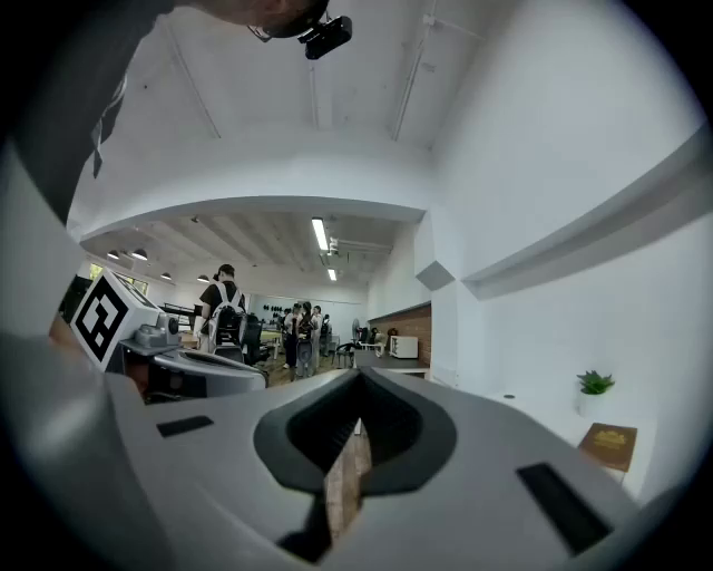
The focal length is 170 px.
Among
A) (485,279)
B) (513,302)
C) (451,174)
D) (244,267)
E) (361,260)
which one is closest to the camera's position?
(513,302)

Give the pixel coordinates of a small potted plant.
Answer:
[592,385]

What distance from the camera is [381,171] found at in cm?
139.5

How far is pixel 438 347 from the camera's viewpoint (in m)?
1.235

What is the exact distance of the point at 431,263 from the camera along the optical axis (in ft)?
3.942

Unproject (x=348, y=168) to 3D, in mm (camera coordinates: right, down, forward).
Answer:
(-107, -1081, 1367)

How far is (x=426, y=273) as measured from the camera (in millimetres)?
1348

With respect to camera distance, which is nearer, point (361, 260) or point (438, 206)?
point (438, 206)

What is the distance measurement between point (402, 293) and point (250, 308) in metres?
5.059

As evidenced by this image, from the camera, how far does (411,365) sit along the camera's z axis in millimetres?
1649

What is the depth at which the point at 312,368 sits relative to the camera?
3.269 m

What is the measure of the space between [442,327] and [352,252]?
10.541ft

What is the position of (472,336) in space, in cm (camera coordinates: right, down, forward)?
(77.4, 34.3, 100.0)

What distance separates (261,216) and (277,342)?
3.161 m

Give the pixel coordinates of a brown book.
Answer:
[606, 443]

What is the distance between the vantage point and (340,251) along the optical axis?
3.716 metres

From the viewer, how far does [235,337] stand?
1374mm

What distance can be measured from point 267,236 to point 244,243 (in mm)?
967

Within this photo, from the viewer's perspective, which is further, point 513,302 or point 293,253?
point 293,253
